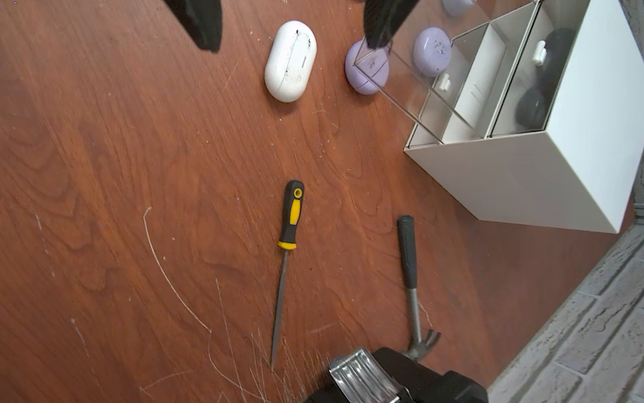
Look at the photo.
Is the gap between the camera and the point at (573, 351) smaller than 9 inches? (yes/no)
No.
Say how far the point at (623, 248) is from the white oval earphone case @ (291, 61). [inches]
32.7 inches.
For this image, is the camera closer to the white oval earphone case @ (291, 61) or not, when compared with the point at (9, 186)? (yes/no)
No.
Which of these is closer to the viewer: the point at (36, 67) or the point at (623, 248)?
The point at (36, 67).
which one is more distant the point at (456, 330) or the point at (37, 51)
The point at (456, 330).
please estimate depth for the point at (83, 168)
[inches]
8.6 inches.
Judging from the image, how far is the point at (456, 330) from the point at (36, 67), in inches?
20.4 inches.
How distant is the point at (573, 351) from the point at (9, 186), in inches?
30.1 inches.
